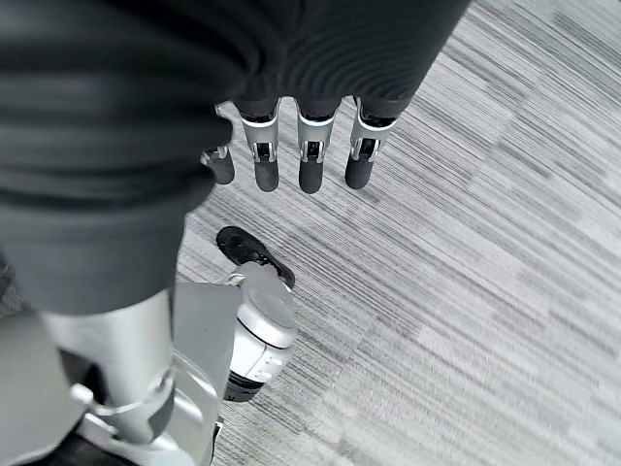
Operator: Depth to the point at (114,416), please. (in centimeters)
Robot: about 8.1 centimetres
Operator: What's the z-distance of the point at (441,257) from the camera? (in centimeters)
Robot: about 61.2 centimetres
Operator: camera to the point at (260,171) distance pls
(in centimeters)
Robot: about 19.3 centimetres
